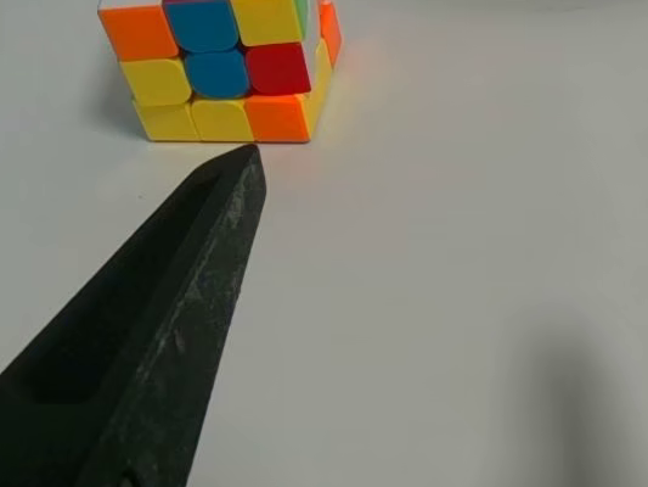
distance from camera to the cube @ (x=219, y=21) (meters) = 0.236
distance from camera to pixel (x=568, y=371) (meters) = 0.196
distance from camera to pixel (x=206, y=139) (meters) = 0.275
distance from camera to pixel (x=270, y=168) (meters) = 0.264
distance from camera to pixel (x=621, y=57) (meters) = 0.266
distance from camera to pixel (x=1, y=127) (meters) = 0.303
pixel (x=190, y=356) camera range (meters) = 0.095
